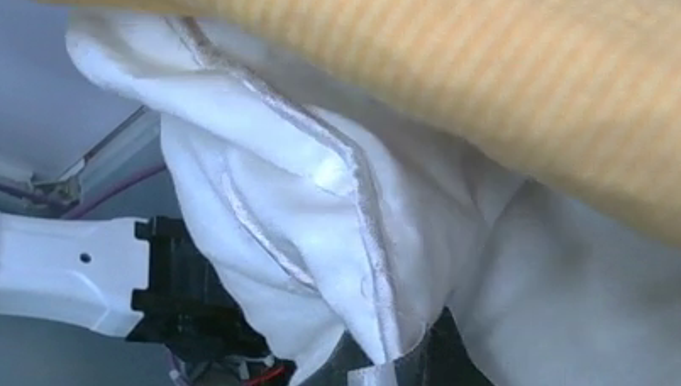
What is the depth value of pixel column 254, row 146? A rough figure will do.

12 centimetres

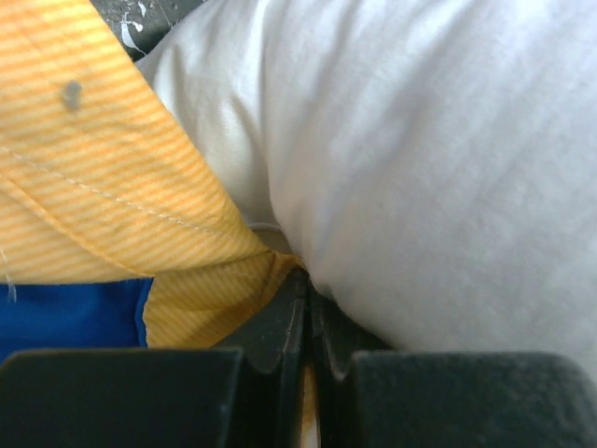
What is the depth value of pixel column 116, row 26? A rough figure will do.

19 centimetres

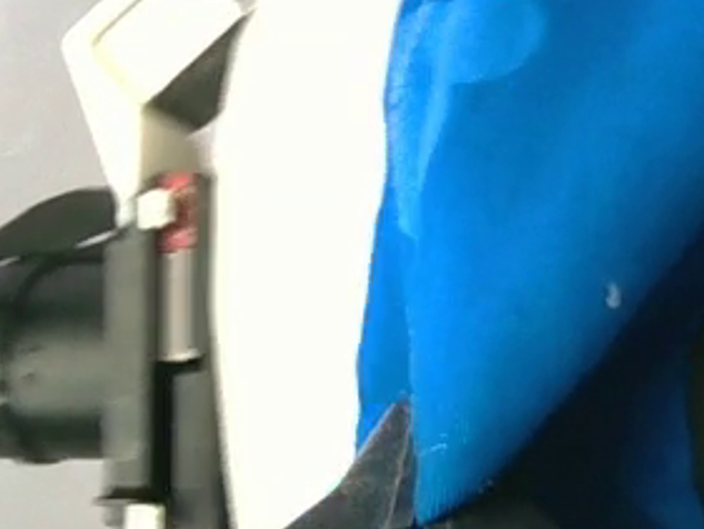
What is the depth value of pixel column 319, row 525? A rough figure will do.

10 centimetres

